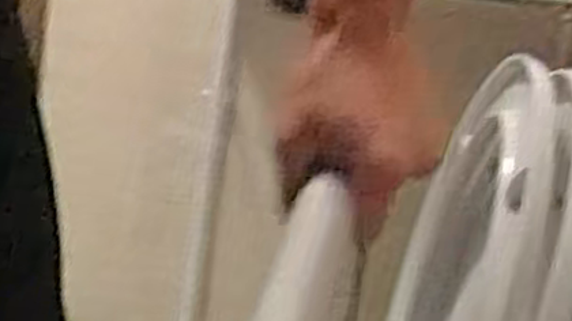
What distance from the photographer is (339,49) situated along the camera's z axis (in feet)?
1.713

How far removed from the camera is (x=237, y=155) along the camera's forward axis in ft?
4.666

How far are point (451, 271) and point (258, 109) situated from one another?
1.532 feet

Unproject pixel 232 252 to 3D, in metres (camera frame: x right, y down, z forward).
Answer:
(-0.074, 0.126, 1.379)

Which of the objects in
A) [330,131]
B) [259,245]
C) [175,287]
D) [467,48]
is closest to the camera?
[330,131]

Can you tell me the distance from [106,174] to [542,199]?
2.264 feet

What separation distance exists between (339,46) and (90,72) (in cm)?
89.5

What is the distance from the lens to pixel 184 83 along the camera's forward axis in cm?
132.2

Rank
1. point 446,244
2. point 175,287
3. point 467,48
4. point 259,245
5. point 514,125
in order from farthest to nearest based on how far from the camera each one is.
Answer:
point 467,48 > point 259,245 > point 175,287 > point 446,244 > point 514,125

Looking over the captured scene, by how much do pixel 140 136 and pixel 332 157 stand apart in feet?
2.706

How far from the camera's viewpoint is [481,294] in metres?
0.793

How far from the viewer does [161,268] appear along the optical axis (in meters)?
1.251

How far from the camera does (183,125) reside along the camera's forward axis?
1305 mm

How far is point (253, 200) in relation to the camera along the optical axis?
139.2 cm

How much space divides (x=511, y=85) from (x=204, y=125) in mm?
468

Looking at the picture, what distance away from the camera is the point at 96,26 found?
1.375 m

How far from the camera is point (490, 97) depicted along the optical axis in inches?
38.27

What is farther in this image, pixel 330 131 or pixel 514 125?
pixel 514 125

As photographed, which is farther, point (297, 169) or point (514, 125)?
point (514, 125)

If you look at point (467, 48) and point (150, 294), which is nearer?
point (150, 294)

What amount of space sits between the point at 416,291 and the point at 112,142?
1.563 feet

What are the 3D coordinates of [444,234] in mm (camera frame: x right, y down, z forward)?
(173, 81, 1090)

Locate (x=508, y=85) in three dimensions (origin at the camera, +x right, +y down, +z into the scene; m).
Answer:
(0.215, -0.073, 0.960)
